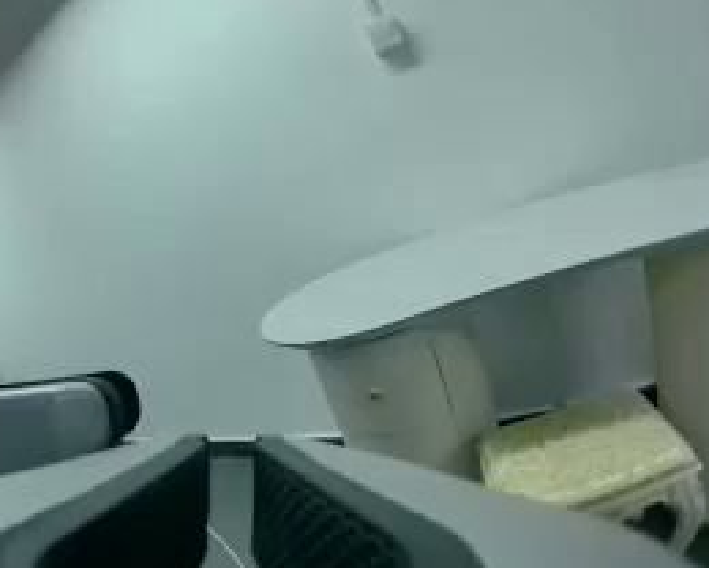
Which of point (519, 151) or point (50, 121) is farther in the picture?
point (50, 121)

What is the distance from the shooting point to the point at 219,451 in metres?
1.70

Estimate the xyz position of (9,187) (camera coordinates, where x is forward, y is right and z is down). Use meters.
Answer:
(1.512, -1.670, -0.465)

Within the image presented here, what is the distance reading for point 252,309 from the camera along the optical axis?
145.3 cm

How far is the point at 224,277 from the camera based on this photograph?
4.709 ft

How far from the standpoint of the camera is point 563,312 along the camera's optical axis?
1.20 m

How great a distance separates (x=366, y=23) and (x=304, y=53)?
0.20 m

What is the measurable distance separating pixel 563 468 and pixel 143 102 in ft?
5.21

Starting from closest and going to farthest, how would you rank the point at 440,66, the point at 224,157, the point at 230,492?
the point at 440,66 → the point at 224,157 → the point at 230,492

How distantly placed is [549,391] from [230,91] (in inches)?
53.94

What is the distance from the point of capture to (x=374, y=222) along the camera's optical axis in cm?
124.3

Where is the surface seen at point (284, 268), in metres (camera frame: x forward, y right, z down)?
(1.367, -0.228, -0.049)

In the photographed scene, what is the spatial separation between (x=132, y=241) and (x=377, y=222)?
981 millimetres

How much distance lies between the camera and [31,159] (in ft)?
4.74

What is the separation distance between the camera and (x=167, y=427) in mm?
1729

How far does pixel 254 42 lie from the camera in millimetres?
1116

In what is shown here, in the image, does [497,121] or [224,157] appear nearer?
[497,121]

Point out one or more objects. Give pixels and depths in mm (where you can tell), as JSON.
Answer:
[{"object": "table", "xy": [546, 252], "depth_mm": 772}, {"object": "stool", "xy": [590, 449]}]
